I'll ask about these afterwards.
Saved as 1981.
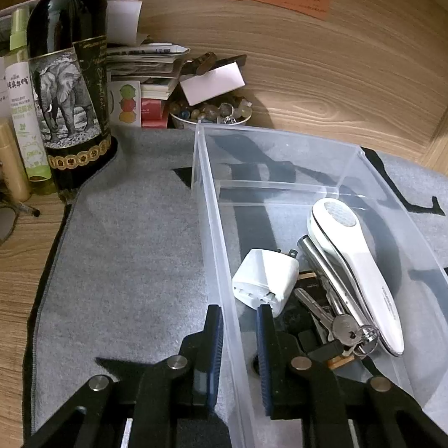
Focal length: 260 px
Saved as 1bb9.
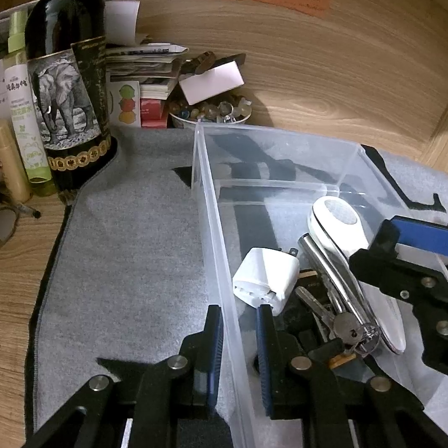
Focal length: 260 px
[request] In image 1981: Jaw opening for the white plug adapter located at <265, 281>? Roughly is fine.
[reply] around 4 centimetres
